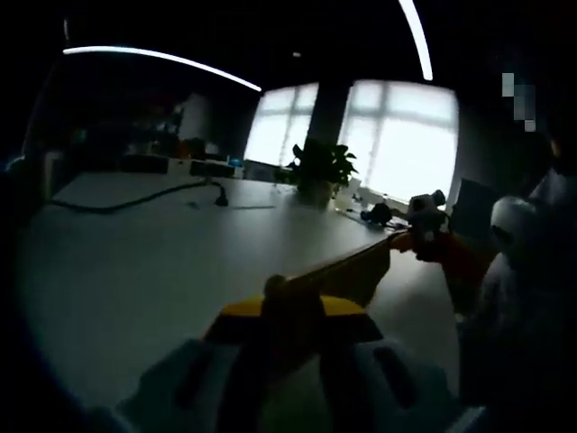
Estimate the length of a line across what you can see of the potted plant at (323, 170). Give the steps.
Physical size ≈ 31.0 cm
Edge pixels: (302, 148), (339, 186)
Size in the image = √((339 − 302)² + (186 − 148)²) = 53 px
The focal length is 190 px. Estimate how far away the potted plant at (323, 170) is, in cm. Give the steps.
Depth = focal length × physical size / size in the image = 190 × 31.0 / 53 = 111.1 cm
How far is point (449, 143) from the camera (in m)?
1.623
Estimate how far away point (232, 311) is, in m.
0.093
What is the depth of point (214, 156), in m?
2.951
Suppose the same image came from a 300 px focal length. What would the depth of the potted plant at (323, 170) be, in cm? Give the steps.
Depth = focal length × physical size / size in the image = 300 × 31.0 / 53 = 175.5 cm
